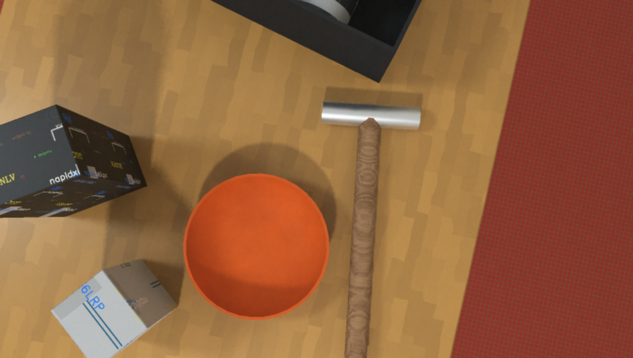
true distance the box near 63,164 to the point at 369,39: 29.4 centimetres
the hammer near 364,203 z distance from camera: 60.2 centimetres
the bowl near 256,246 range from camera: 61.8 centimetres
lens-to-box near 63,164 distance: 44.2 centimetres
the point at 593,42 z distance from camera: 161.8 centimetres
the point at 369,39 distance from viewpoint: 51.7 centimetres
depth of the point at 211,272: 60.4 centimetres
